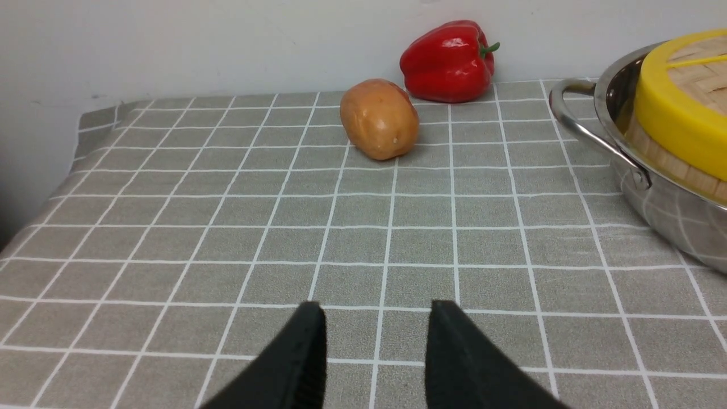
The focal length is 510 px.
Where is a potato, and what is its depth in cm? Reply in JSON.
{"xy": [379, 117], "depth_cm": 41.2}
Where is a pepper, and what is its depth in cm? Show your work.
Position in the image: (447, 58)
Endpoints: (404, 51), (494, 69)
Apparent span = sqrt((494 - 404)**2 + (69 - 51)**2) = 92 px
Actual span ~ 8.9 cm
Depth = focal length * actual span / apparent span = 510 * 8.9 / 92 = 49.3 cm
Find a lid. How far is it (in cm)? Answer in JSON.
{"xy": [680, 100], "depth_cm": 29.2}
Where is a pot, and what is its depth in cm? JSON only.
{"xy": [685, 215], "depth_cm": 29.0}
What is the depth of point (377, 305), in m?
0.31
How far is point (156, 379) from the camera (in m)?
0.28
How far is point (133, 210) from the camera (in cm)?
41.2
